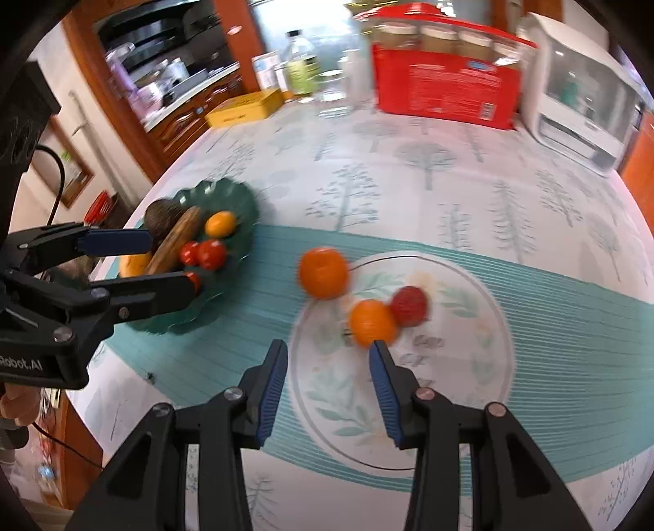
[request] Which of the spot at (525, 387) and the spot at (434, 395) is at the greater distance from the camera?
[reply] The spot at (525, 387).
[request] What's the distance from my viewpoint to the spot at (181, 220)? In centimetres, please.
[reply] Approximately 27.5 cm.
[request] In this picture, how far from the camera is the spot at (438, 364)? In centimetres, please.
[reply] The camera is 18.4 cm from the spot at (438, 364).
[request] The spot at (148, 226) is how far from the spot at (402, 258)? In centimetres, please.
[reply] It's about 32.1 cm.
[request] I'd like to know the distance between the spot at (434, 395) and the spot at (181, 220). In centimetres, please.
[reply] About 32.3 cm, straight-line.
[request] what is distance between the spot at (438, 364) and the spot at (351, 104)
In centimetres, please.
[reply] It comes to 47.9 cm.
[request] Where along the depth axis is the spot at (351, 104), counting from the camera? In centimetres, please.
[reply] It's 40.8 cm away.
